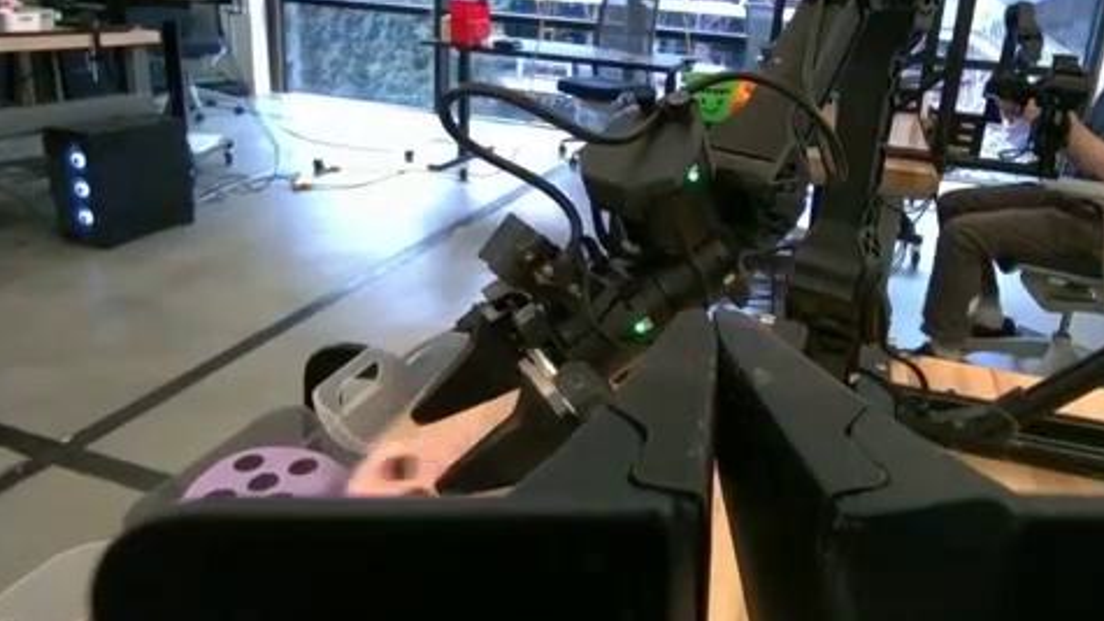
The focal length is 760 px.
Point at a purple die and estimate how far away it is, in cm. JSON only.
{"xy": [266, 473], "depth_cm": 44.5}
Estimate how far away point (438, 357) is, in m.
0.698
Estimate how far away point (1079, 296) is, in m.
2.164
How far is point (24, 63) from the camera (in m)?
3.122
